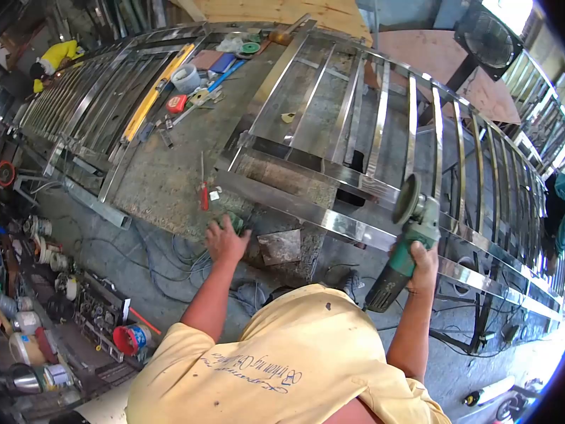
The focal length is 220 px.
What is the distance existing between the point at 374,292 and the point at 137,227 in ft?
4.884

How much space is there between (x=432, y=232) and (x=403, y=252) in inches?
2.75

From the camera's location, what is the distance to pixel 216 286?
0.435m

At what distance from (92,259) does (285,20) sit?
8.057ft

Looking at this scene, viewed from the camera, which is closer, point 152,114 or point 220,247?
point 220,247

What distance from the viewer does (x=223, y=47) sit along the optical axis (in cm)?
77.4

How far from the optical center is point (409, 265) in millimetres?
361

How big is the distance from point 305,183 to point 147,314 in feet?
4.273

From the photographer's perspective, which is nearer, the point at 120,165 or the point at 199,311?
the point at 199,311

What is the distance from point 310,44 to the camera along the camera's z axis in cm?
81.1

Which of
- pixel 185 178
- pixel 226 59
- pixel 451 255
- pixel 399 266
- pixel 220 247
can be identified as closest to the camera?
pixel 399 266

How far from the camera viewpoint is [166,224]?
63.5cm

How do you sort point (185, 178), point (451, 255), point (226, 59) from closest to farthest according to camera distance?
1. point (185, 178)
2. point (226, 59)
3. point (451, 255)

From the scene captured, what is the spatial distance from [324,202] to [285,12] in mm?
1588

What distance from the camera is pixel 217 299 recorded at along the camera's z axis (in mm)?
421

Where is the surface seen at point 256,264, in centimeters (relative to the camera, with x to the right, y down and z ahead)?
(-7.2, 15.0, 60.3)

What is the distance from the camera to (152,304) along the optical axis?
3.783ft

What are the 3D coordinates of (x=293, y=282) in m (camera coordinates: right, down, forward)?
(0.032, 0.197, 0.587)

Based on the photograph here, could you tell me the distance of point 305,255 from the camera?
2.002 feet

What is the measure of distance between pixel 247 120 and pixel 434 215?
555mm

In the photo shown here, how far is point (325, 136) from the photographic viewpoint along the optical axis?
676 millimetres

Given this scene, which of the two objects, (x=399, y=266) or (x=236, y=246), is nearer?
(x=399, y=266)

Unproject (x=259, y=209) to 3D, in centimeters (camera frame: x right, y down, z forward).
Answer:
(-7.0, -0.8, 64.6)
